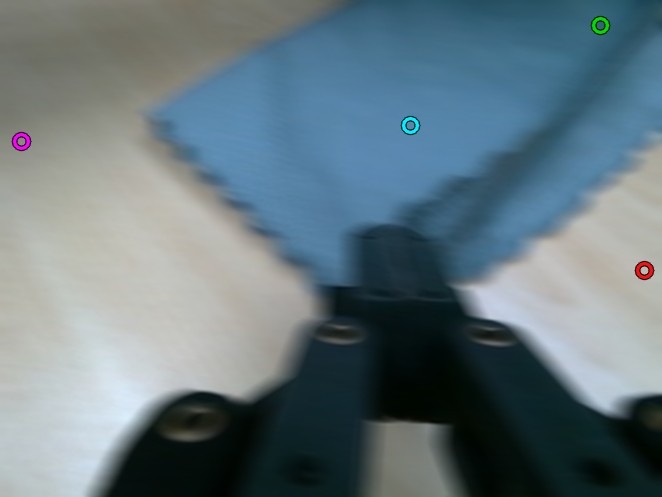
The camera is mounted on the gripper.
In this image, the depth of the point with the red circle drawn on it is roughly 0.121 m.
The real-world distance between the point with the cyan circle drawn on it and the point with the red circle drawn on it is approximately 0.084 m.
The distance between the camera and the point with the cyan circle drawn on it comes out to 0.154 m.
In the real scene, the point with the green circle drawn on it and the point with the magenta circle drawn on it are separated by 0.227 m, point to point.
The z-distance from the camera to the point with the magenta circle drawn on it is 0.159 m.
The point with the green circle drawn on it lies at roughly 0.181 m from the camera.
